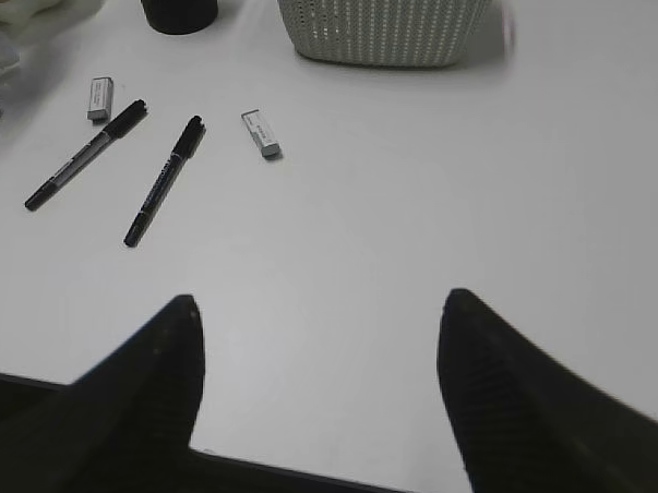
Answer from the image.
### What's the camera depth reading for the spot at pixel (8, 194)?
437 mm

### Using depth, how far is the spot at pixel (629, 137) from the spot at pixel (574, 100)?
59 mm

### Give me the range from the camera to the spot at pixel (629, 137).
458 mm

### The spot at pixel (8, 194) from the spot at pixel (410, 300), distance?
333 mm

### I need the actual distance from the spot at pixel (130, 241) to the spot at pixel (103, 144), not the on-screen one.
110 mm

### Which sits further from the lens, the spot at pixel (410, 300) or the spot at pixel (103, 144)?
The spot at pixel (103, 144)

